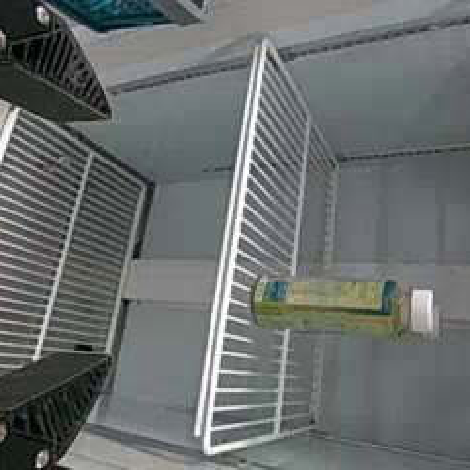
Is the bottle at (298, 304) small enough across to fit a 9 centimeters opening? Write 1 for yes and 0 for no. Answer: 1
Figure out the length of the bottle at (298, 304). Round it. Use a full sentence. Answer: A ruler laid along the bottle at (298, 304) would read about 18 centimeters.
